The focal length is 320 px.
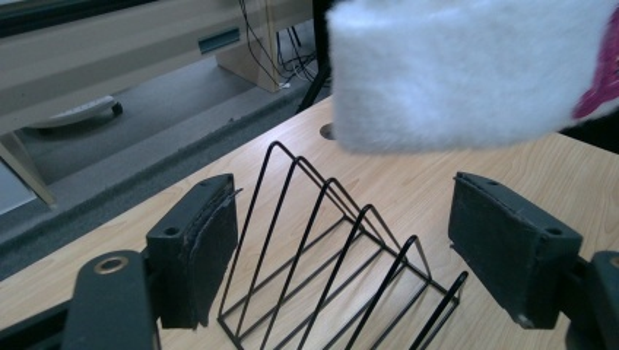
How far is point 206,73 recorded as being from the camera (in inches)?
76.98

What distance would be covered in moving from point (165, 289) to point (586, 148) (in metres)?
0.637

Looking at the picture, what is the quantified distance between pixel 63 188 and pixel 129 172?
0.254m

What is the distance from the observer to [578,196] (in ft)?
1.396

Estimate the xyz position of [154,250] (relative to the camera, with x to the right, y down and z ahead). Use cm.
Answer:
(-3.3, 1.6, 6.7)

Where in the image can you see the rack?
(365, 210)

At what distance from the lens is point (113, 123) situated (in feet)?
5.283

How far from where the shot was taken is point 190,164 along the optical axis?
4.577 ft

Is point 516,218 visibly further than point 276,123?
No

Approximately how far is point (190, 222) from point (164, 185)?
4.449 ft

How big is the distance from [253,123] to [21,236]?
1006 millimetres

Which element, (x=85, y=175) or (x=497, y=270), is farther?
(x=85, y=175)

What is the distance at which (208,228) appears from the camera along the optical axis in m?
0.078

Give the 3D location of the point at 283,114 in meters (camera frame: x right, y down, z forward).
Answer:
(-0.134, -0.315, 1.643)

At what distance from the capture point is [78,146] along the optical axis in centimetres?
148.4

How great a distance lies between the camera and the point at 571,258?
0.223 feet

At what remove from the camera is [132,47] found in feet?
3.838

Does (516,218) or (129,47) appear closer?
(516,218)
